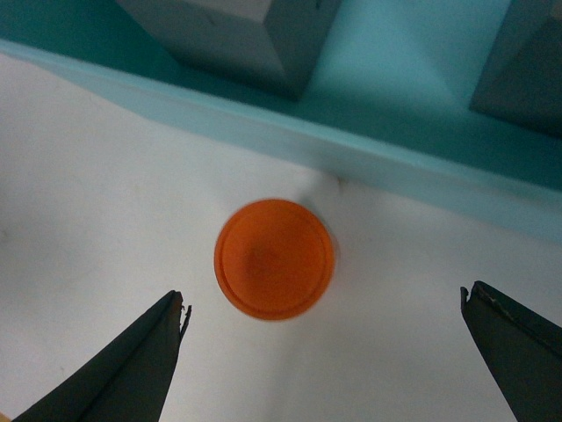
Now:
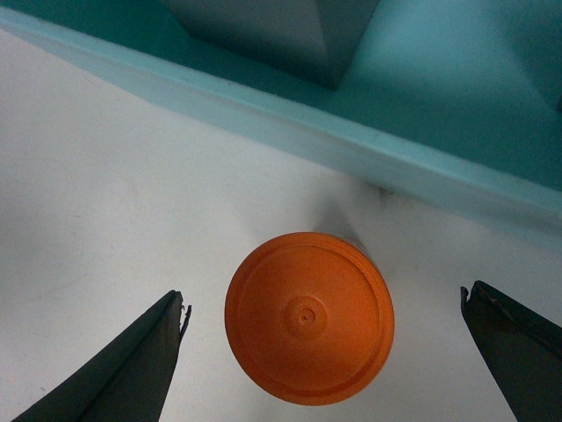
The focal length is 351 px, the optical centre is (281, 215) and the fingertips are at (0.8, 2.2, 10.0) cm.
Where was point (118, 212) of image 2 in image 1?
[123, 212]
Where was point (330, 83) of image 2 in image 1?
[293, 96]
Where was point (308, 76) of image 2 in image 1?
[276, 92]
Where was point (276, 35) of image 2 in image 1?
[247, 62]
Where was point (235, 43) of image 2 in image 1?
[216, 68]
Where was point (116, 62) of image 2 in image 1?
[118, 83]
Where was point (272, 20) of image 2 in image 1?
[242, 51]
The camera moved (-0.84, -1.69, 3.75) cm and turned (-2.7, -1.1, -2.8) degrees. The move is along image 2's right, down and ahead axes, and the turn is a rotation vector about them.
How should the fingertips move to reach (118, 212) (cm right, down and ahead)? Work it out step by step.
Match in image 1: (123, 212)
Lens distortion: small
Without the rotation = (123, 212) rotated by (2.7, 1.1, 2.8) degrees = (131, 188)
Disparity in y = 188 − 212 = -24 px
Pixels from centre = 188 − 215 = -27 px
Depth = (focal length × move down − pixels from centre × move ahead) ÷ disparity = (351 × (-1.69) − (-27) × 3.75) ÷ (-24) = (-593.19 − (-101.25)) ÷ (-24) = -491.94 ÷ (-24) = 20.5 cm
Right of the camera = (x − centre x) × depth ÷ focal length = (118 − 281) × 20.5 ÷ 351 = -9.5 cm
Down from the camera = (y − centre y) × depth ÷ focal length = (212 − 215) × 20.5 ÷ 351 = -0.2 cm
From the fingertips = (right, down, depth) − fingertips = (-9.5, -0.2, 20.5) − (0.8, 2.2, 10.0) = (-10.3, -2.4, 10.5) cm
Between the fingers? no
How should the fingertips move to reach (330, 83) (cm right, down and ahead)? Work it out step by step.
Match in image 1: (293, 96)
Lens distortion: small
Without the rotation = (293, 96) rotated by (2.7, 1.1, 2.8) degrees = (306, 78)
Disparity in x = 306 − 330 = -24 px
Pixels from centre = 306 − 281 = 25 px
Depth = (focal length × move right − pixels from centre × move ahead) ÷ disparity = (351 × (-0.84) − 25 × 3.75) ÷ (-24) = (-294.84 − 93.75) ÷ (-24) = -388.59 ÷ (-24) = 16.2 cm
Right of the camera = (x − centre x) × depth ÷ focal length = (330 − 281) × 16.2 ÷ 351 = 2.3 cm
Down from the camera = (y − centre y) × depth ÷ focal length = (83 − 215) × 16.2 ÷ 351 = -6.1 cm
From the fingertips = (right, down, depth) − fingertips = (2.3, -6.1, 16.2) − (0.8, 2.2, 10.0) = (1.5, -8.3, 6.2) cm
Between the fingers? no
